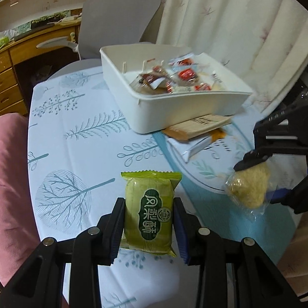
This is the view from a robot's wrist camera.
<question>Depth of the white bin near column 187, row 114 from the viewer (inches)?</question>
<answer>I'd say 10.5 in.</answer>
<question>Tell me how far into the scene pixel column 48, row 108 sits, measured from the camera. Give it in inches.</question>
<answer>Around 10.7 in.</answer>
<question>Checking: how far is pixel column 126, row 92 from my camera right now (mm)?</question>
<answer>Estimated at 214 mm.</answer>
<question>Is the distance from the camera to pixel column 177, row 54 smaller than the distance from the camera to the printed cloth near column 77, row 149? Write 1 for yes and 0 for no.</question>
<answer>0</answer>
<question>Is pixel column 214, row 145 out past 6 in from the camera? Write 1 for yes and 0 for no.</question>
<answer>1</answer>
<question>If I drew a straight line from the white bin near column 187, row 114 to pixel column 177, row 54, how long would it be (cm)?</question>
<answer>Looks like 26.9 cm.</answer>
